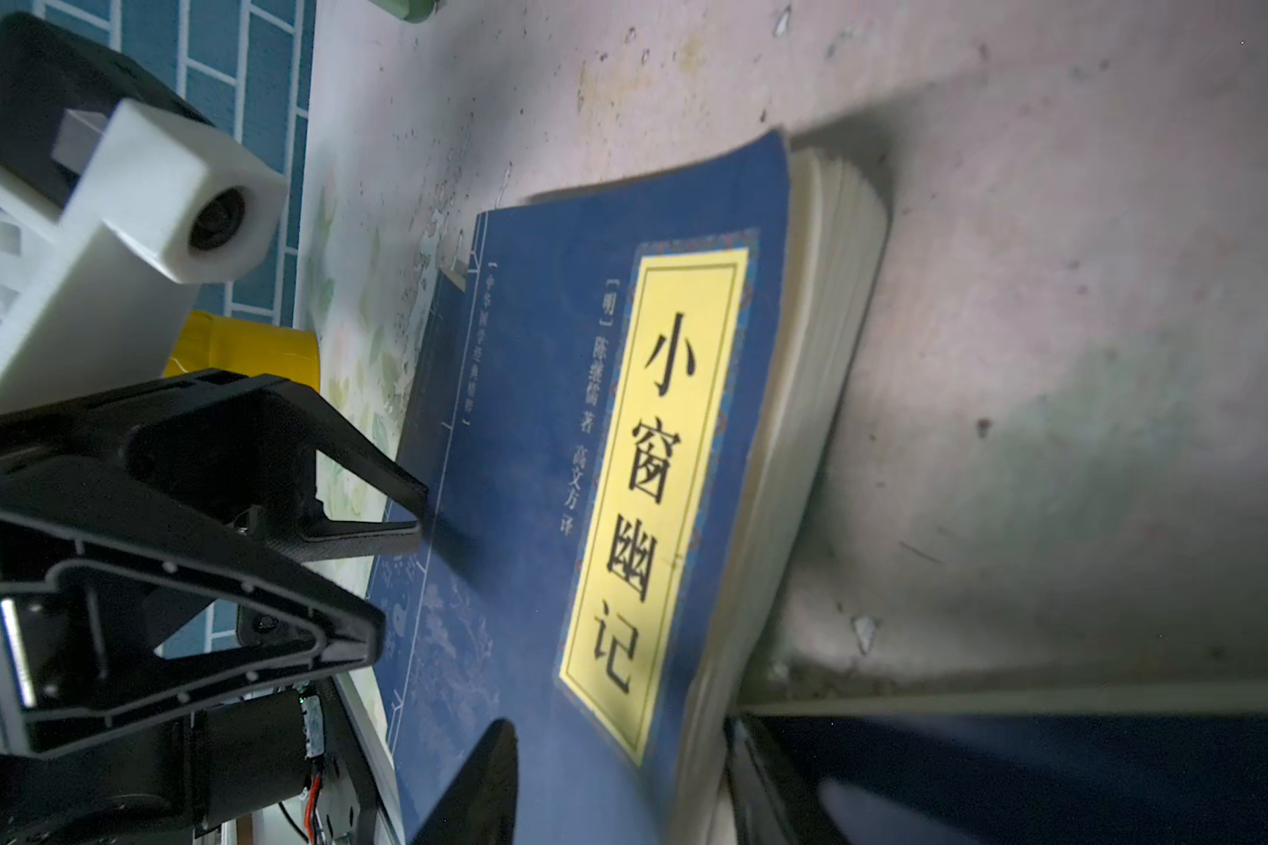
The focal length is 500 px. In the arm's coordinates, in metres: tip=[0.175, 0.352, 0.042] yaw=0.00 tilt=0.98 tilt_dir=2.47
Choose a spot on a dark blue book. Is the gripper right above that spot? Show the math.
Dark blue book: at (636, 352)
Going straight down, the gripper lands at: (634, 733)
Error right in the image ≈ 0.001 m
Error up in the image ≈ 0.072 m
Image right, in the arm's axes = (cos(yaw), sin(yaw)) = (cos(0.00), sin(0.00)) = (1.000, 0.000)
Image up, in the arm's axes = (-sin(yaw), cos(yaw)) = (0.000, 1.000)
Move = error right × image right + error up × image up = 0.001 × (1.000, 0.000) + 0.072 × (0.000, 1.000) = (0.001, 0.072) m
Goal = tip + move = (0.175, 0.352) + (0.001, 0.072) = (0.176, 0.424) m
Distance to move = √(0.001² + 0.072²) = 0.072 m
Lined up (within 0.02 m)? 0.072 ≥ 0.02, so no
